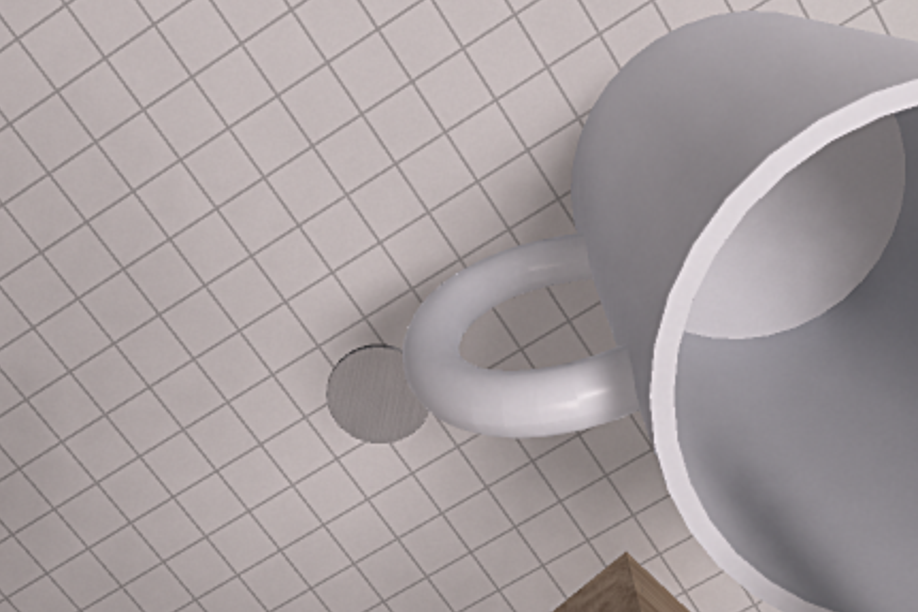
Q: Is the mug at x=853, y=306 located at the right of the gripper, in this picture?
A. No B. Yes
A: B. Yes
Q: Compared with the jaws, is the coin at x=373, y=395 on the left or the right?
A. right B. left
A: B. left
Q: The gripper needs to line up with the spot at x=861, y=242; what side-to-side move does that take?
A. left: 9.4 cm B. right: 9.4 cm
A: B. right: 9.4 cm
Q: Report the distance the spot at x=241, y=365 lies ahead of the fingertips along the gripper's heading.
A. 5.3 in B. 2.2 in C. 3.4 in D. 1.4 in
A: A. 5.3 in
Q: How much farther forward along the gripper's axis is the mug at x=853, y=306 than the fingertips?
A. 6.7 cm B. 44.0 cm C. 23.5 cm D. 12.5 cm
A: D. 12.5 cm
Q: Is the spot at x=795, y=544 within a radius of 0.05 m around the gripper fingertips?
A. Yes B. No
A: B. No
